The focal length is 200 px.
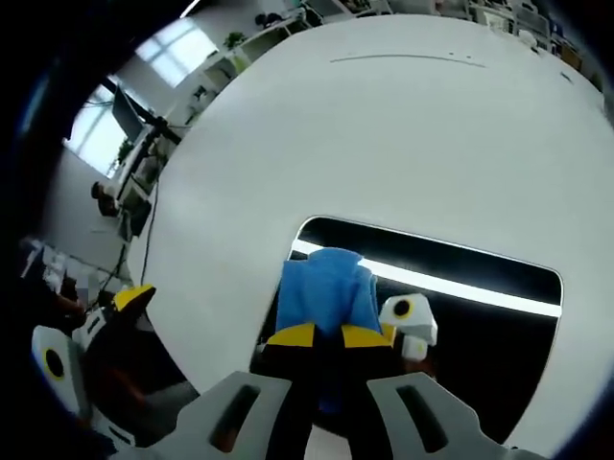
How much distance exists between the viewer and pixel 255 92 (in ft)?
1.188

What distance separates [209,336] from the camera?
0.174m

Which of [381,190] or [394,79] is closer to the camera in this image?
[381,190]

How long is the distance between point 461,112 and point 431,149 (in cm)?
8.1

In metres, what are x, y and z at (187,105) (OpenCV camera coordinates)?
(-2.970, -2.904, 3.150)

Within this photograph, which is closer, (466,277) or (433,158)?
(466,277)

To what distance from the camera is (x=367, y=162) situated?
0.174 meters

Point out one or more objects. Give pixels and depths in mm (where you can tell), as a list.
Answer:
- dark mirror (480,331)
- bunched blue cloth (324,289): 109 mm

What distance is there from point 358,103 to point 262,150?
0.138m

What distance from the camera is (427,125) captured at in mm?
163

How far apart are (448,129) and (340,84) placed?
0.182 meters

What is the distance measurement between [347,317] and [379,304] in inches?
1.20

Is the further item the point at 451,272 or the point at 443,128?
the point at 443,128

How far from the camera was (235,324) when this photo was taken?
0.167 meters

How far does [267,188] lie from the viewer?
212 millimetres

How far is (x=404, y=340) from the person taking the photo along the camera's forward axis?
10.5 centimetres

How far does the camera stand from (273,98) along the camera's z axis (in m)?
0.305

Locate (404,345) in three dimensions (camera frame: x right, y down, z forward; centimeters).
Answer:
(5.2, 6.9, 10.3)
